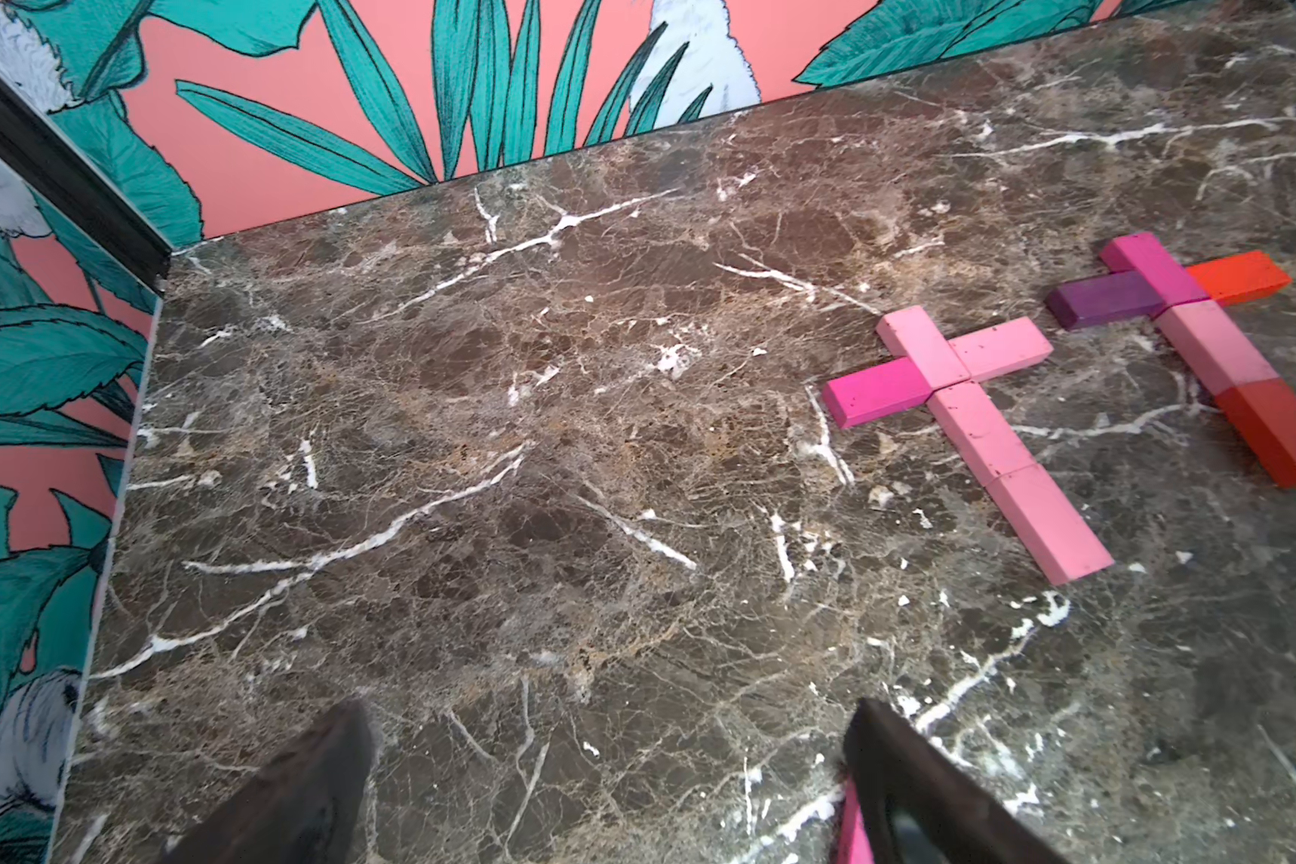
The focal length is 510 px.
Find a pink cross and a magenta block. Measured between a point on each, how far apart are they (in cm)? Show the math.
Pink cross: pixel (937, 369), depth: about 33.5 cm
Magenta block: pixel (886, 388), depth: about 33.3 cm
Offset across the image: about 3.7 cm
Depth offset = 33.5 - 33.3 = 0.2 cm
Distance = sqrt(offset across the image^2 + depth offset^2) = sqrt(3.7^2 + 0.2^2) = 3.7 cm
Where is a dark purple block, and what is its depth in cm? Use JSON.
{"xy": [1113, 296], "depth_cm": 35.1}
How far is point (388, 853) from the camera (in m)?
0.25
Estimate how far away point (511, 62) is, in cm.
44.5
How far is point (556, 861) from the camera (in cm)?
24.7
